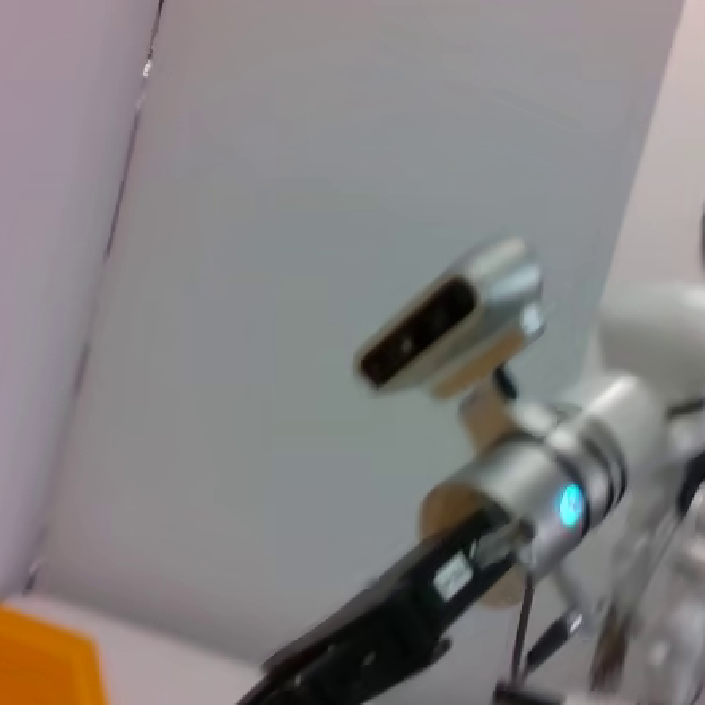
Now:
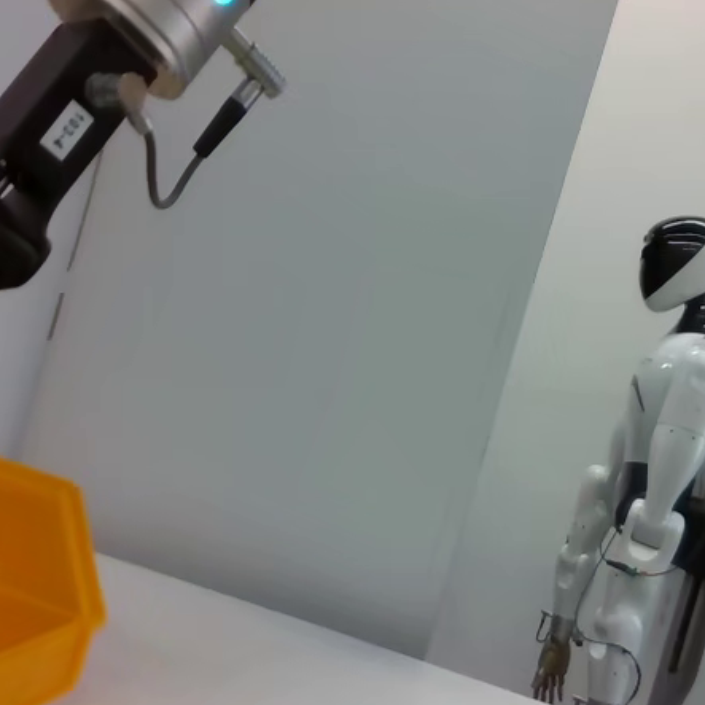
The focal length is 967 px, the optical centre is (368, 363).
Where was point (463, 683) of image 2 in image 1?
out of view
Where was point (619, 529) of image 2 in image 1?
[681, 520]
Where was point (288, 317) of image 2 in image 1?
[326, 367]
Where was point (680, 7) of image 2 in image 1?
out of view
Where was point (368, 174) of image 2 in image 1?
[409, 210]
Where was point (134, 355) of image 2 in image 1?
[164, 408]
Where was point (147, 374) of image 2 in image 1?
[178, 429]
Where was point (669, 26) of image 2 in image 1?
out of view
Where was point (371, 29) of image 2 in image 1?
[409, 50]
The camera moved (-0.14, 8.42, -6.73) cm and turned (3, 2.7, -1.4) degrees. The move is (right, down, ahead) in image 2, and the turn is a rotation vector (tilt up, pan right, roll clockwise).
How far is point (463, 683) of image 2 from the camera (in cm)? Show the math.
In image 1: out of view, so can't triangulate
Depth by eye ≈ 74.8 cm
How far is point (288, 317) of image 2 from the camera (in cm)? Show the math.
In image 1: (326, 367)
Lens distortion: small
Without the rotation = (326, 367) rotated by (-3, -2.7, 1.4) degrees = (279, 416)
Parallax in y = 416 - 317 = 99 px
Pixels from centre = 416 - 363 = 53 px
Depth = (focal length × move down - pixels from centre × move ahead) / parallax = (967 × 8.42 - 53 × (-6.73)) / 99 = (8142.14 - (-356.69)) / 99 = 8498.83 / 99 = 85.8 cm
